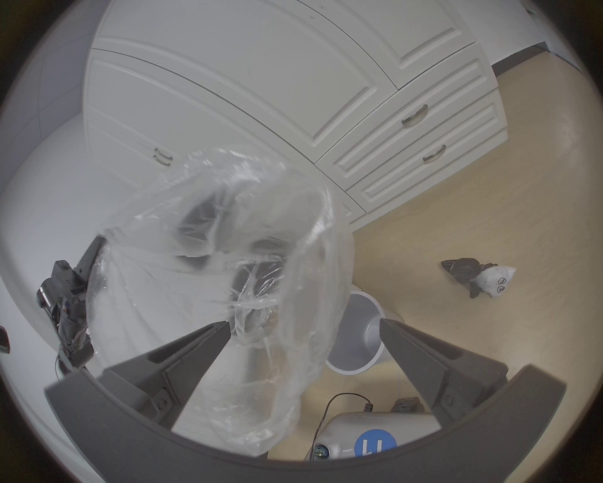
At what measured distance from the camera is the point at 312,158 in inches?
23.03

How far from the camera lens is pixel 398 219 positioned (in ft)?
2.304

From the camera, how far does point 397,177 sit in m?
0.596

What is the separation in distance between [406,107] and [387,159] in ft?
0.673

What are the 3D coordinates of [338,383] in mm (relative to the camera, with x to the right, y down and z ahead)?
(153, 583, 534)

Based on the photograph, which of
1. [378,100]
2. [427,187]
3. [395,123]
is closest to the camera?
[378,100]

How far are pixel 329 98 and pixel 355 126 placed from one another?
126 mm

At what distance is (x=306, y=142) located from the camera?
0.536 metres

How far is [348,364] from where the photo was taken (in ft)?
1.277

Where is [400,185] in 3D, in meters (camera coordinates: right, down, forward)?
(0.430, -0.246, 0.625)

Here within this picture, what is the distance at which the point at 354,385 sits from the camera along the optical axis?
484 millimetres

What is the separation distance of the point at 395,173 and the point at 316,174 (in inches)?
12.90

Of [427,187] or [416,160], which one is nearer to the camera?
[416,160]

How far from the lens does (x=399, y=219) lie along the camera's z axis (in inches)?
27.35

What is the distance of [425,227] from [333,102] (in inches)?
22.88

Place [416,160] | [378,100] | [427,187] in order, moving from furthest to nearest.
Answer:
[427,187]
[416,160]
[378,100]

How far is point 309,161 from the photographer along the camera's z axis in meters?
0.595

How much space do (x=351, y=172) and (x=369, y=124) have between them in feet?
0.656

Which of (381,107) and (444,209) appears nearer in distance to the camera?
(381,107)

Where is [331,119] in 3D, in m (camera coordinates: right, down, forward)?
(0.101, -0.408, 0.461)

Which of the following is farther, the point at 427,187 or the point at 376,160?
the point at 427,187

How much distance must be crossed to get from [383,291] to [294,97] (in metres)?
0.776

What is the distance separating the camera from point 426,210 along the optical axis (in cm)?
59.5
